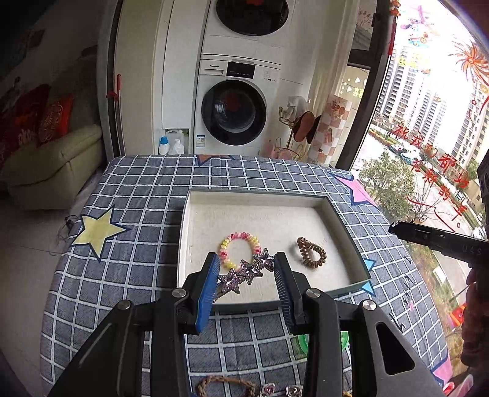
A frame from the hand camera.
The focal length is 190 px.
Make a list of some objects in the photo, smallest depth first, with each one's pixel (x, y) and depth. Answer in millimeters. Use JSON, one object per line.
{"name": "pink yellow beaded bracelet", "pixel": [223, 255], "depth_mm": 272}
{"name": "brown coiled hair tie", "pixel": [304, 245], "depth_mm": 306}
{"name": "white rectangular tray", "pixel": [277, 220], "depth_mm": 355}
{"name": "white washing machine", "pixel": [235, 97], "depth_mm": 1132}
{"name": "brown slipper", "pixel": [301, 129], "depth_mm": 1198}
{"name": "white plastic bottle", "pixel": [163, 147], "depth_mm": 1251}
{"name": "white plastic bottle", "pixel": [178, 148], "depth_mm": 1293}

